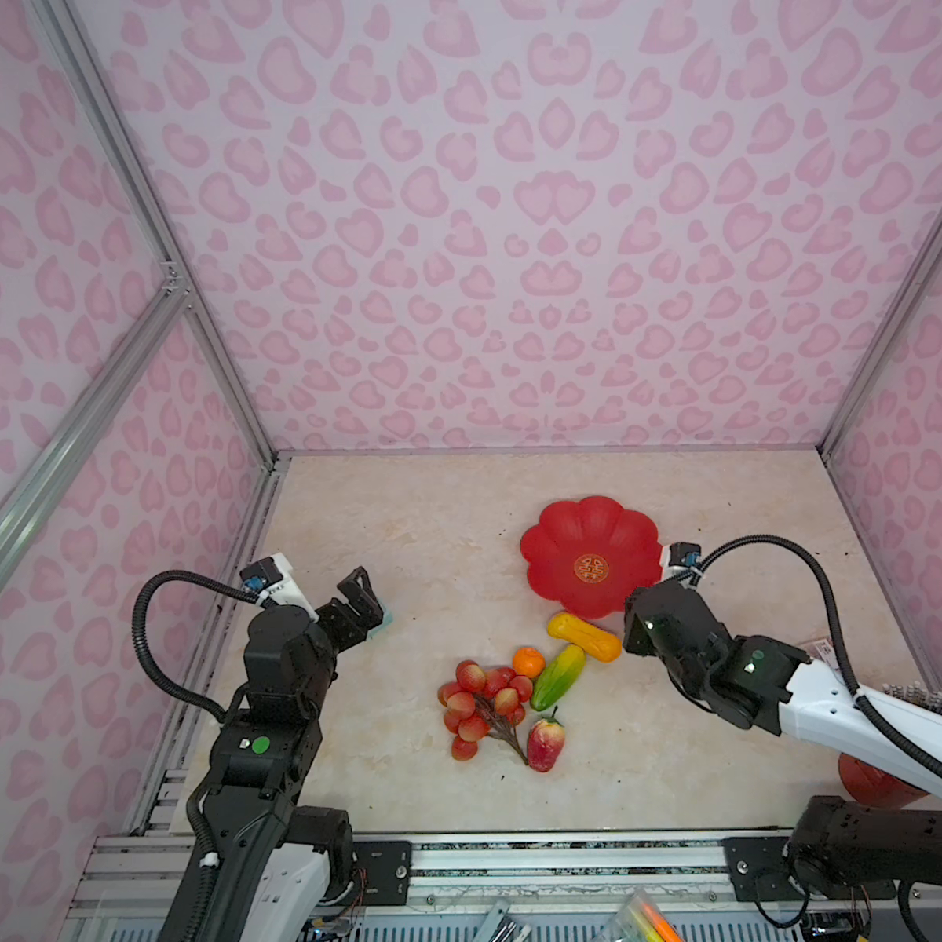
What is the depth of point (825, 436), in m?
1.244
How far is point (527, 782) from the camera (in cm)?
82.4
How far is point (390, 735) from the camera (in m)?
0.866
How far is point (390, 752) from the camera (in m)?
0.848
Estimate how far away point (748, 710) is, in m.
0.553
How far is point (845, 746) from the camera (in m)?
0.517
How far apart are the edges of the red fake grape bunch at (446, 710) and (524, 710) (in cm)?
11.5
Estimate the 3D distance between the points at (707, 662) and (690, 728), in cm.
33.2
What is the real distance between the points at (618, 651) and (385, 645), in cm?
37.6
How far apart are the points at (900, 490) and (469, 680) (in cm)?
84.4
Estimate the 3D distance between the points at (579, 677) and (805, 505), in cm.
58.0
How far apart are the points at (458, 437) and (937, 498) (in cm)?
87.6
